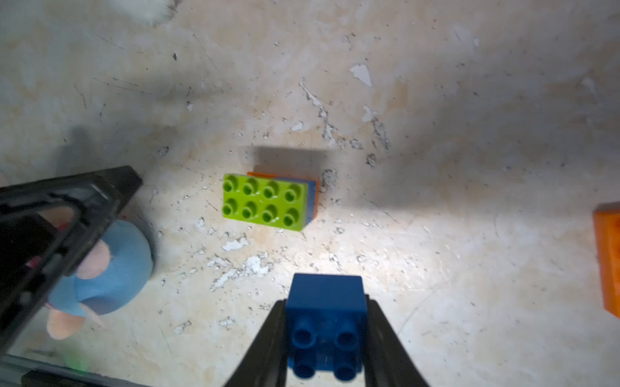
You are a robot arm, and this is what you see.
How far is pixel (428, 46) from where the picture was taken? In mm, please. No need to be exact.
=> Roughly 152 mm.
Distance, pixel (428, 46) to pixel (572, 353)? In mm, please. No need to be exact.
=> Roughly 226 mm.
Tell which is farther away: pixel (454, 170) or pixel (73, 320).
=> Pixel (73, 320).
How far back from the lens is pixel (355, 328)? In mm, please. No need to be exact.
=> Roughly 78 mm.
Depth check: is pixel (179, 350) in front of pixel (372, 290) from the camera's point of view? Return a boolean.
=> False
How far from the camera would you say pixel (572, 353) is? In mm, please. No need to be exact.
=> Roughly 152 mm.
